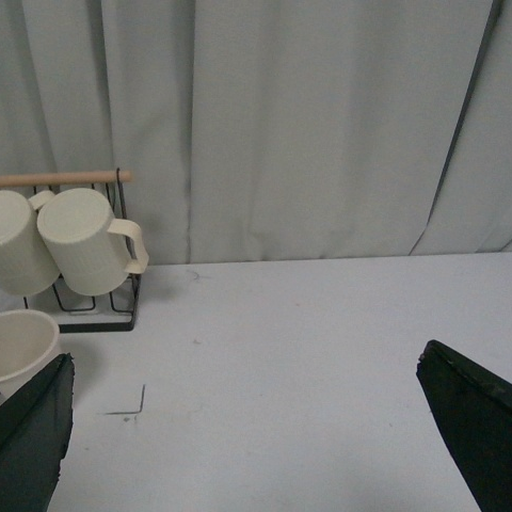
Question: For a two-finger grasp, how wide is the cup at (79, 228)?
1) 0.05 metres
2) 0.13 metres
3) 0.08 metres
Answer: 3) 0.08 metres

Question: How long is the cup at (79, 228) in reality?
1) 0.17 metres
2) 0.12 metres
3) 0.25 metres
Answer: 2) 0.12 metres

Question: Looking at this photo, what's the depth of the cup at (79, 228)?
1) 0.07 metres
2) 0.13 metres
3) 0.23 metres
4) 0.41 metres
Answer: 4) 0.41 metres

